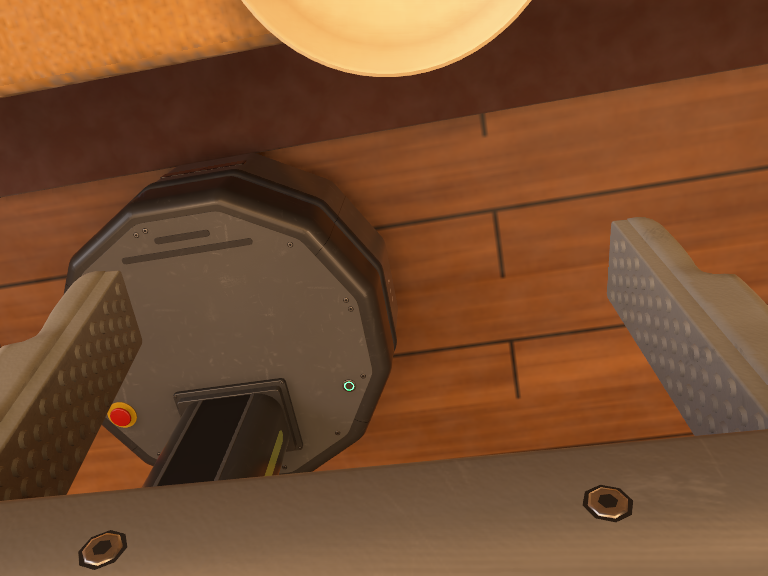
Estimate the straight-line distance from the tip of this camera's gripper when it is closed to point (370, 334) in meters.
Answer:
0.883

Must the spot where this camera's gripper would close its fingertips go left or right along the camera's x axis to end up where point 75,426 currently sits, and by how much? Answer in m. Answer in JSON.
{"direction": "left", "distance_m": 0.054}

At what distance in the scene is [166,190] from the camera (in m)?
1.027

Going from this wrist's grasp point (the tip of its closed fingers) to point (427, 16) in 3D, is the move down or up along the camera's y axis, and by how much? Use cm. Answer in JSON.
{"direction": "up", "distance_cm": 14.8}

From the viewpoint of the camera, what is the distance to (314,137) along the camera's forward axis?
1174 millimetres

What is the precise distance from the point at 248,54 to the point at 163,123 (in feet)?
0.622

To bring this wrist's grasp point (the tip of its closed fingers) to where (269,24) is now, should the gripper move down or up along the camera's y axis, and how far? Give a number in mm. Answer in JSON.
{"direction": "up", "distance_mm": 134}

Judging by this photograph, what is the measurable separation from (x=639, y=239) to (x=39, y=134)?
1.259 metres

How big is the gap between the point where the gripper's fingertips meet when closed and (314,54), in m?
0.236

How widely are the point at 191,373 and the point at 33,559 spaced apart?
1057mm

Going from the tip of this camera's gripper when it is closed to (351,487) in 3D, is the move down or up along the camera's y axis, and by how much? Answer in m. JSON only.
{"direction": "down", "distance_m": 0.022}

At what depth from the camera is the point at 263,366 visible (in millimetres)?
1076

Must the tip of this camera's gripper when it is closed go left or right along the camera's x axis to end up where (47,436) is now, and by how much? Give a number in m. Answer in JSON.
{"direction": "left", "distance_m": 0.054}

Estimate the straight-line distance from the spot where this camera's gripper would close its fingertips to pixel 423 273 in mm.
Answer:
1118

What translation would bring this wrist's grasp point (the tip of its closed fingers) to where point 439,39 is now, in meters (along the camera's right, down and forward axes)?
(0.033, -0.132, 0.213)

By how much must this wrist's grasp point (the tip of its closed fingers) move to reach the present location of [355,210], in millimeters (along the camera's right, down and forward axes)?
(-45, -130, 1022)

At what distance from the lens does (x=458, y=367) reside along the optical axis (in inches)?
53.34

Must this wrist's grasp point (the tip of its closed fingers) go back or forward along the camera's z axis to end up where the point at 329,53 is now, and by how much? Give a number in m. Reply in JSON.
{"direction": "forward", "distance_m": 0.206}

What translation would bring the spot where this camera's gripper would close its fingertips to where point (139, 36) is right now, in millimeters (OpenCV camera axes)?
(-141, -147, 251)

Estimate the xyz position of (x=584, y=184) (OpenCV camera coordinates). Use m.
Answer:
(0.341, -0.176, 1.194)
